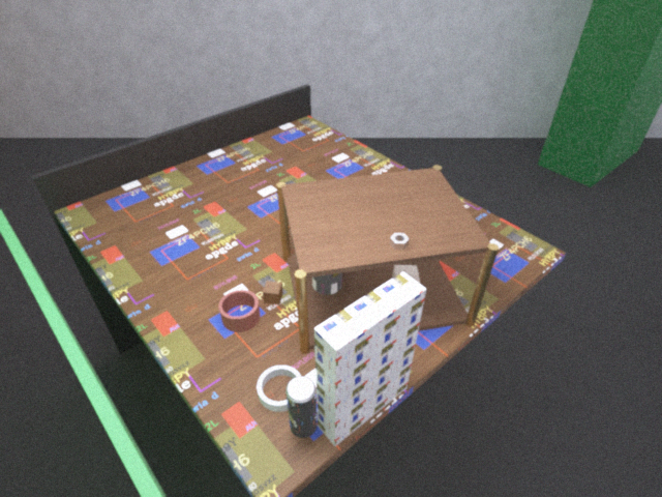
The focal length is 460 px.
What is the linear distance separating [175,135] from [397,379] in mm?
1126

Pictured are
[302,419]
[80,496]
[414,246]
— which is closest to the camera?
[302,419]

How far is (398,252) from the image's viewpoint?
926 mm

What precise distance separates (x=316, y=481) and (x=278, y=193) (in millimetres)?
985

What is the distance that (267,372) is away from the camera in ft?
3.17

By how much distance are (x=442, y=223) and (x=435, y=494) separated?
3.213ft

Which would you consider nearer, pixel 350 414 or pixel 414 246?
pixel 350 414

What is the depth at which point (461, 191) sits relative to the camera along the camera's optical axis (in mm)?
2772

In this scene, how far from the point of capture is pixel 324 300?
1.13 m

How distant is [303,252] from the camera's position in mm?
926

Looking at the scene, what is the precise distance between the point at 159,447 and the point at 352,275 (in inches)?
38.56

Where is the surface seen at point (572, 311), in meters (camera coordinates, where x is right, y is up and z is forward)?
(1.075, -0.279, 2.067)

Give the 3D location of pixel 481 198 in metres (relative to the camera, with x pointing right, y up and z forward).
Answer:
(0.881, 0.294, 2.717)

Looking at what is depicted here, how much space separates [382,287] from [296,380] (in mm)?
232

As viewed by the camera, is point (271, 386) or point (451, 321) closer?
point (271, 386)

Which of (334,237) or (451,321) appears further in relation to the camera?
(451,321)

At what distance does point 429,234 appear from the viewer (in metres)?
0.97

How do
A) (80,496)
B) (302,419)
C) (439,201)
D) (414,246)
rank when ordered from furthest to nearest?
(80,496) > (439,201) > (414,246) > (302,419)

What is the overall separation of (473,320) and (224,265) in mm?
647

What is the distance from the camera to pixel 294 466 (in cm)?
84.5

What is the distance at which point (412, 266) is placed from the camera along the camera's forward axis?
116.7 centimetres

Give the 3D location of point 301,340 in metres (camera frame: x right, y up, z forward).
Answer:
(-0.063, -0.197, 0.998)

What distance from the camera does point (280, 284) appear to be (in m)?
1.14
